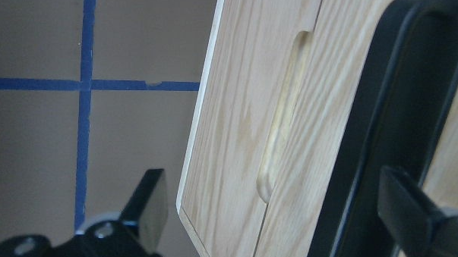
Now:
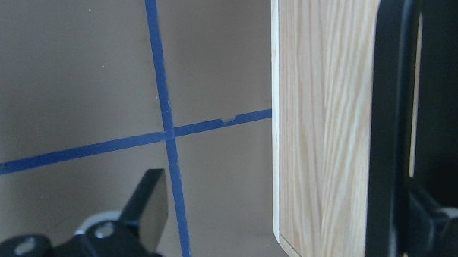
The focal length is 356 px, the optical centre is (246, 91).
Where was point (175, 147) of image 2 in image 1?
[89, 100]
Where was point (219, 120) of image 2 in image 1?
[143, 82]
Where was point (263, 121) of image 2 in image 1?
[189, 93]
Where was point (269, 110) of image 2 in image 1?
[197, 83]
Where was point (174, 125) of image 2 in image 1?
[92, 77]
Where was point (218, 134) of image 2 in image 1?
[139, 96]
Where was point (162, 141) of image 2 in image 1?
[76, 91]
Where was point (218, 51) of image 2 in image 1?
[156, 12]
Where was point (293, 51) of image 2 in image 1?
[231, 29]
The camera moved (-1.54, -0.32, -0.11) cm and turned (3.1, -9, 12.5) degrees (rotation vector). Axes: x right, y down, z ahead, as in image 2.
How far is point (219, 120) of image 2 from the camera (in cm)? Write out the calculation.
In image 1: (143, 82)
Lens distortion: small
Without the rotation = (143, 82) rotated by (-3.1, 9, -12.5) degrees = (203, 117)
Shift in x = 203 − 219 = -16 px
Pixels from centre = 203 − 246 = -43 px
Depth = (focal length × move right − pixels from centre × move ahead) / shift = (356 × (-1.54) − (-43) × (-0.11)) / (-16) = (-548.24 − 4.73) / (-16) = -552.97 / (-16) = 34.6 cm
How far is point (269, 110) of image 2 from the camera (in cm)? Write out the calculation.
In image 1: (197, 83)
Lens distortion: small
Without the rotation = (197, 83) rotated by (-3.1, 9, -12.5) degrees = (254, 107)
Shift in x = 254 − 269 = -15 px
Pixels from centre = 254 − 246 = 8 px
Depth = (focal length × move right − pixels from centre × move ahead) / shift = (356 × (-1.54) − 8 × (-0.11)) / (-15) = (-548.24 − (-0.88)) / (-15) = -547.36 / (-15) = 36.5 cm
